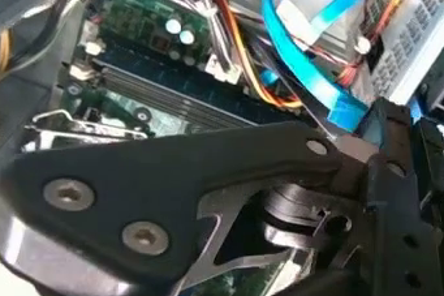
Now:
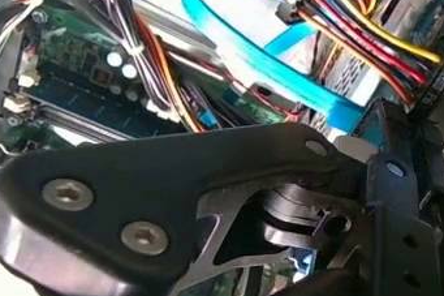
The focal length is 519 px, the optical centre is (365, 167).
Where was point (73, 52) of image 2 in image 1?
[132, 21]
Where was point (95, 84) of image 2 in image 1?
[154, 50]
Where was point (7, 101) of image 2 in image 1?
[72, 69]
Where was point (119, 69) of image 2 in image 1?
[177, 36]
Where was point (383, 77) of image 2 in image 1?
out of view
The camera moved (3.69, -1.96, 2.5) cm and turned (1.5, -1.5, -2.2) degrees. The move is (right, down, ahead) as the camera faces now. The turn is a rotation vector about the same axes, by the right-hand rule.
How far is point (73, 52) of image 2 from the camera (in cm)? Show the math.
Match in image 1: (132, 21)
Lens distortion: small
Without the rotation = (132, 21) rotated by (-1.5, 1.5, 2.2) degrees = (155, 29)
Disparity in x = 155 − 73 = 82 px
Pixels from centre = 155 − 365 = -210 px
Depth = (focal length × move right − pixels from centre × move ahead) / disparity = (519 × 3.69 − (-210) × 2.5) / 82 = (1915.11 − (-525)) / 82 = 2440.11 / 82 = 29.8 cm
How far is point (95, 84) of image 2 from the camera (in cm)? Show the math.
Match in image 1: (154, 50)
Lens distortion: small
Without the rotation = (154, 50) rotated by (-1.5, 1.5, 2.2) degrees = (175, 58)
Disparity in x = 175 − 95 = 80 px
Pixels from centre = 175 − 365 = -190 px
Depth = (focal length × move right − pixels from centre × move ahead) / disparity = (519 × 3.69 − (-190) × 2.5) / 80 = (1915.11 − (-475)) / 80 = 2390.11 / 80 = 29.9 cm
